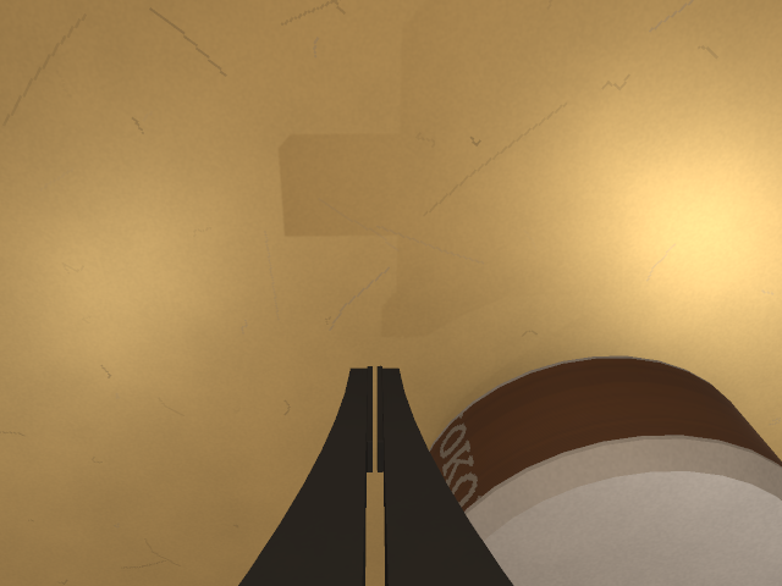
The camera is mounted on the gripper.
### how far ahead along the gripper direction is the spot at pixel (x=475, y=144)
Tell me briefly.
0.5 inches in the pointing direction.

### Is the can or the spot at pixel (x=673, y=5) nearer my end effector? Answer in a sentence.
The can is nearer.

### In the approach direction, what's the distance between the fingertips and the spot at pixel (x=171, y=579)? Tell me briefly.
0.4 inches in the pointing direction.

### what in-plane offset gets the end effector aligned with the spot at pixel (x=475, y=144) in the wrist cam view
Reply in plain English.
0.8 inches to the right and 1.8 inches up in the tool frame.

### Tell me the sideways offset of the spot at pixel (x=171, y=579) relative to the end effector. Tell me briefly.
Best guess: 2.3 inches to the left.

